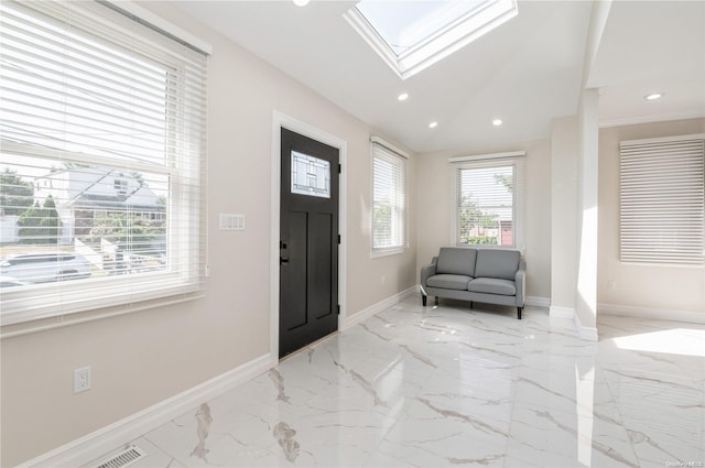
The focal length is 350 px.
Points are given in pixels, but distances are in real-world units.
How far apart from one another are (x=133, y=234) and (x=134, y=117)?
69cm

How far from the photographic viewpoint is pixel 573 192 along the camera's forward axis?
452cm

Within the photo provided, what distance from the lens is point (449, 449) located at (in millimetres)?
1895

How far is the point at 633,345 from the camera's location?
359 centimetres

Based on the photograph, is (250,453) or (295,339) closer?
(250,453)

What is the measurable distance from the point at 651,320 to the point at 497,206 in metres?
2.47

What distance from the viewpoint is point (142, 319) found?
206 cm

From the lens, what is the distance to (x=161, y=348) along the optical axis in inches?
84.8

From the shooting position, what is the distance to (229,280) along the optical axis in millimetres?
2619

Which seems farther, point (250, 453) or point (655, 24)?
point (655, 24)

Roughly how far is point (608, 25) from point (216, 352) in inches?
139

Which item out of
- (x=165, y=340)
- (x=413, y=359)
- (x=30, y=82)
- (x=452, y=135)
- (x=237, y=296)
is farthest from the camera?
(x=452, y=135)

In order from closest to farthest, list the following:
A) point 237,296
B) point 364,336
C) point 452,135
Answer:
point 237,296, point 364,336, point 452,135

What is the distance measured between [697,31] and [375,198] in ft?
10.9

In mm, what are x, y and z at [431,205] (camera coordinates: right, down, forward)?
(1398, -509, 6195)

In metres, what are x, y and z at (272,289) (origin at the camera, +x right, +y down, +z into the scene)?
(-0.69, 0.48, 3.01)

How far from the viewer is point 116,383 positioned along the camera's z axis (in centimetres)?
192

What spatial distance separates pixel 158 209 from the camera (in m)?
2.18

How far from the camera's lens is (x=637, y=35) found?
246cm

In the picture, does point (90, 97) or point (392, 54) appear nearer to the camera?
point (90, 97)

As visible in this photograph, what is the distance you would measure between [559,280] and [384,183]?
268cm

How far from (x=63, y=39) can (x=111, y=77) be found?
247 mm

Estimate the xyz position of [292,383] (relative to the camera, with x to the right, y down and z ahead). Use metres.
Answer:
(-0.46, 1.15, 2.69)
